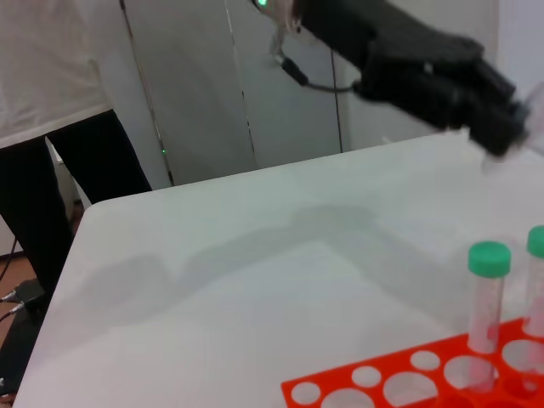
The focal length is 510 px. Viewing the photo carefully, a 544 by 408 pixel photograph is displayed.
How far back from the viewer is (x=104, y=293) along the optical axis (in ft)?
1.727

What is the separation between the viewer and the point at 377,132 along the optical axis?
1.606 m

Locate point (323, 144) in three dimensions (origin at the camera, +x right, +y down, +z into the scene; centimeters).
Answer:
(18.2, -24.1, 205.0)

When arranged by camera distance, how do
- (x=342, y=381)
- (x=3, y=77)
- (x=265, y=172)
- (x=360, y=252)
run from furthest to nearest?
1. (x=3, y=77)
2. (x=265, y=172)
3. (x=360, y=252)
4. (x=342, y=381)

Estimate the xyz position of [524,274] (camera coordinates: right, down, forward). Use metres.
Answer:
(0.225, 0.063, 0.473)

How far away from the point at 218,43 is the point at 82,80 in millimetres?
803

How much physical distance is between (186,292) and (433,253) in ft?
0.820

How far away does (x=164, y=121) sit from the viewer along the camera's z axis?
194.9cm

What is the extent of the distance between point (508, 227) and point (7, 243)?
7.325 ft

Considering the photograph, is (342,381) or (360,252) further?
(360,252)

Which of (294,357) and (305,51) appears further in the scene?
(305,51)

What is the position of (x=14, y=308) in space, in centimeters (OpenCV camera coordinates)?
(-91.7, 36.1, 180.8)

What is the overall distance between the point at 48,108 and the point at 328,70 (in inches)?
41.87

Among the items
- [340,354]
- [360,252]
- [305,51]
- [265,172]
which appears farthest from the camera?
[305,51]

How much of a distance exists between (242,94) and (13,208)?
3.227ft

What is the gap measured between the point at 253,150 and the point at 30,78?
1.061 metres

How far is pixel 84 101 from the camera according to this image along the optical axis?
1168 millimetres

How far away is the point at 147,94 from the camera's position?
1899 millimetres

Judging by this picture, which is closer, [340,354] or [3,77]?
[340,354]

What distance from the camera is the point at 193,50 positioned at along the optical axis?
1.858 m

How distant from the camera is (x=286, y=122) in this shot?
2011mm

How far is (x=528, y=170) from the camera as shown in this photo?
657mm

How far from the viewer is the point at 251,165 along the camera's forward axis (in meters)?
2.096
